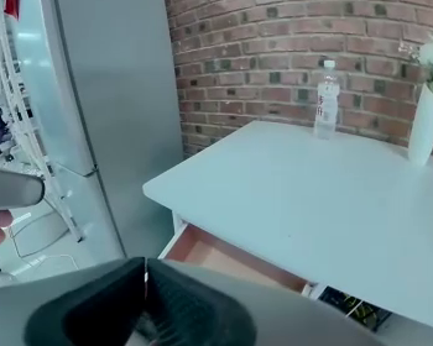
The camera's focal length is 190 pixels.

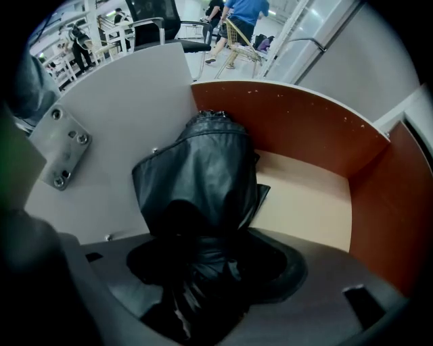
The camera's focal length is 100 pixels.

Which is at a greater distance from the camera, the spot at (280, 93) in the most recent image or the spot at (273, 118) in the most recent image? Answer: the spot at (273, 118) in the most recent image
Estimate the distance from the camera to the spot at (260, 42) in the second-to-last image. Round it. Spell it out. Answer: sixty-two centimetres
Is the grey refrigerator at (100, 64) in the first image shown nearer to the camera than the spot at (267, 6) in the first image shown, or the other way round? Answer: the grey refrigerator at (100, 64) in the first image shown
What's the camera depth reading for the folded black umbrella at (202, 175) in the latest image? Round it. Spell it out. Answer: eight centimetres
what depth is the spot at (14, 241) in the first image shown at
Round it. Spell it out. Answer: eighty-two centimetres
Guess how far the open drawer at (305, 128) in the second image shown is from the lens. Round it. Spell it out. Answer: nine centimetres
